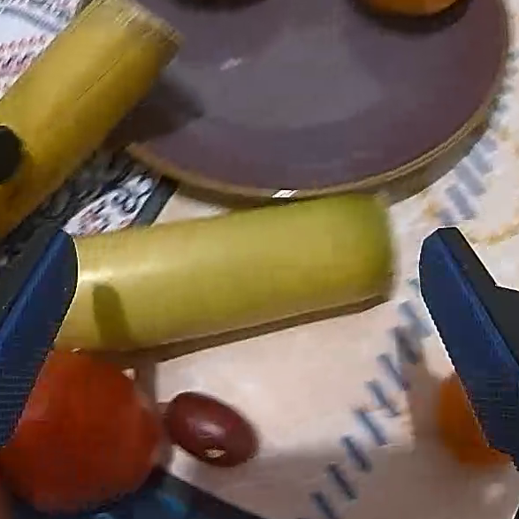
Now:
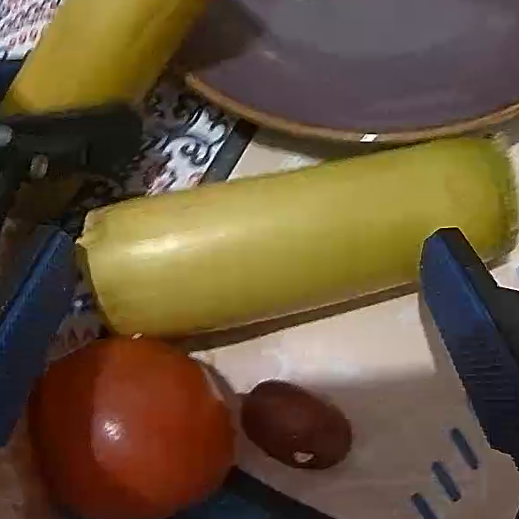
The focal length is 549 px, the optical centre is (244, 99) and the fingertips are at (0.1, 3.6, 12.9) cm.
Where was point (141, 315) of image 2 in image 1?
[81, 332]
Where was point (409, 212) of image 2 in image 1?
[304, 257]
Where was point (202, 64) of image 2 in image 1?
[142, 135]
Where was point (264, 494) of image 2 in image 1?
[184, 489]
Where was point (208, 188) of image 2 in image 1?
[136, 231]
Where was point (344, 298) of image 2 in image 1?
[248, 325]
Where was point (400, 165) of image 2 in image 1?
[297, 217]
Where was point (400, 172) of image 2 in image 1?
[297, 223]
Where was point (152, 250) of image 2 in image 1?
[90, 278]
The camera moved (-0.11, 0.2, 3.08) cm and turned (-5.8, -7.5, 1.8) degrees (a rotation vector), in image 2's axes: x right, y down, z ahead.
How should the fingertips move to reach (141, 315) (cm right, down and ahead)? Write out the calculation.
In image 1: (81, 332)
Lens distortion: too large to triangulate
Depth by eye ≈ 11.5 cm
Right of the camera ≈ -2.3 cm
Down from the camera ≈ 4.8 cm
From the fingertips = (right, down, depth) - fingertips = (-2.3, 4.8, 11.5) - (0.1, 3.6, 12.9) = (-2.4, 1.2, -1.4) cm
Between the fingers? maybe
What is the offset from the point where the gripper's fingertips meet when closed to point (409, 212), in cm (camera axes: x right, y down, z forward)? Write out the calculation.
In image 1: (304, 257)
Lens distortion: too large to triangulate
Depth by eye ≈ 12.0 cm
Right of the camera ≈ 3.8 cm
Down from the camera ≈ 2.6 cm
From the fingertips = (right, down, depth) - fingertips = (3.8, 2.6, 12.0) - (0.1, 3.6, 12.9) = (3.7, -1.0, -0.9) cm
Between the fingers? maybe
